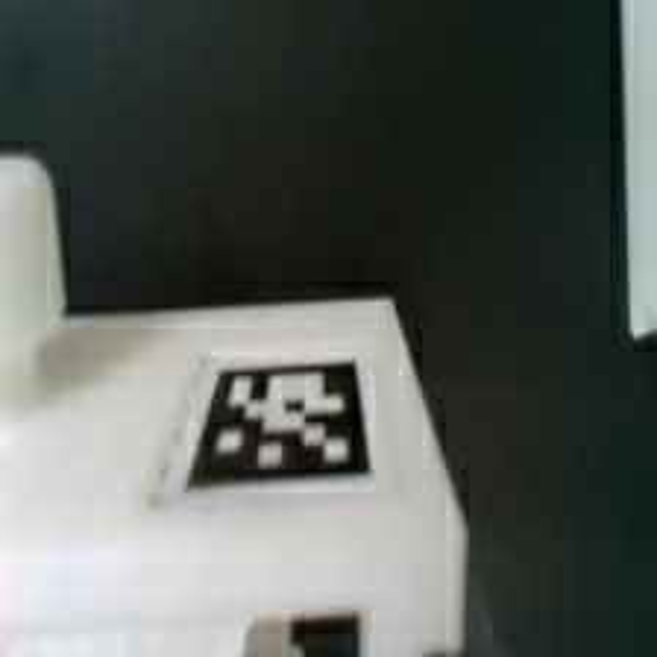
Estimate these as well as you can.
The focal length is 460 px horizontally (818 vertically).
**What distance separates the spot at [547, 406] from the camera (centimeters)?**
12cm

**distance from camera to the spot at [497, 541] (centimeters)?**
12cm

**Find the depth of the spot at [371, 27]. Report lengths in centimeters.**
10cm

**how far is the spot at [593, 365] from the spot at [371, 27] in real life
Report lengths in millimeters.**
72mm

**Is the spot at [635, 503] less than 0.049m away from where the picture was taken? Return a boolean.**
false

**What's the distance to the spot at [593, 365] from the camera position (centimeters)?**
12cm

